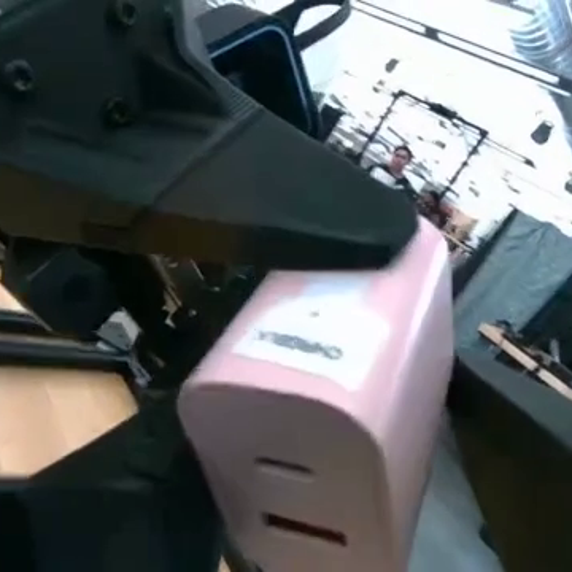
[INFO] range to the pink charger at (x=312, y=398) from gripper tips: 5.0 centimetres.
